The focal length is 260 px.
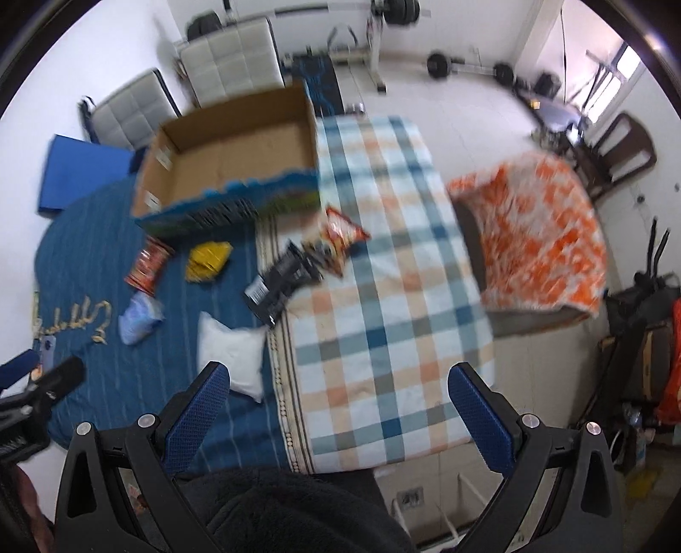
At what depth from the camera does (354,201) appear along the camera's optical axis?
0.424 metres

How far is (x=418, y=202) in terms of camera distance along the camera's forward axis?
0.421 m

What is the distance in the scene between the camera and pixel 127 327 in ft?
1.187

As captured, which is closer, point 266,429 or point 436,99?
point 266,429

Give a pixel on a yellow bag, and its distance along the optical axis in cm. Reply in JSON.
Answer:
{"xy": [209, 261], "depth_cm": 38.9}

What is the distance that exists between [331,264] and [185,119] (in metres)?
0.443

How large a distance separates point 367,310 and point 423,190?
0.239 metres

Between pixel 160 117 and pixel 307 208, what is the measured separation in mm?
903

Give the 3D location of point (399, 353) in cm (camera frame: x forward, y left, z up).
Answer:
(36.8, -8.8, -9.5)

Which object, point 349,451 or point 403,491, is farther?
point 403,491

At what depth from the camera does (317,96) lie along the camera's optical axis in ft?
4.080

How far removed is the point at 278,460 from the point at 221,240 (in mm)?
370

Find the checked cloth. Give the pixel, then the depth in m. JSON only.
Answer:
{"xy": [383, 263], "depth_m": 0.398}

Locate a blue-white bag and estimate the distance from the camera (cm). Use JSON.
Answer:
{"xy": [138, 316], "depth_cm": 36.5}

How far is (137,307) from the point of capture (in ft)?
1.213

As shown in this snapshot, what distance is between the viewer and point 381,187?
430mm

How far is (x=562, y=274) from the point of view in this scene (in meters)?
0.363

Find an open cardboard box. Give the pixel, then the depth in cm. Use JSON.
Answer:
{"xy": [230, 158], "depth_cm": 45.3}

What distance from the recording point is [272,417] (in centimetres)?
34.4

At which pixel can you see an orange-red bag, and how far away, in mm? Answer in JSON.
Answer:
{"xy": [341, 234], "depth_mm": 393}

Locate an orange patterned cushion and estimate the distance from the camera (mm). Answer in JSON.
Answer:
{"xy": [536, 238], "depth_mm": 423}

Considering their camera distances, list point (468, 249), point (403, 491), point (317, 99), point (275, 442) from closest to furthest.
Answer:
point (275, 442) < point (468, 249) < point (403, 491) < point (317, 99)

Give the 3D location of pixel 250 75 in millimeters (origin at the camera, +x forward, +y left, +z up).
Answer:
(782, 372, 894)
